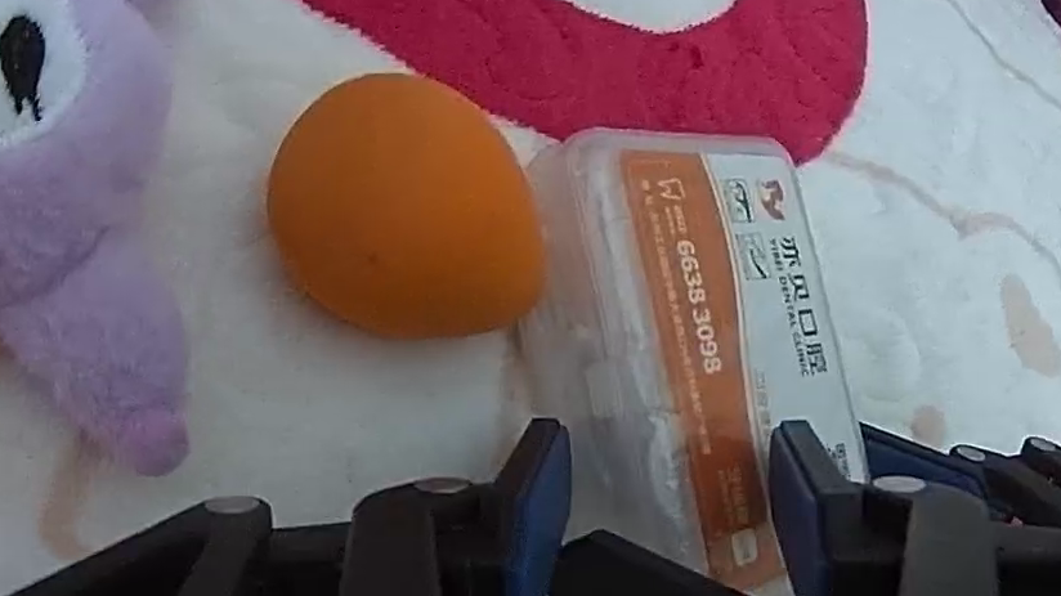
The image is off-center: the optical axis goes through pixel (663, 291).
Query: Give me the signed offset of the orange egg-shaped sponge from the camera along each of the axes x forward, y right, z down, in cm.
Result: (13.9, -3.8, -0.3)
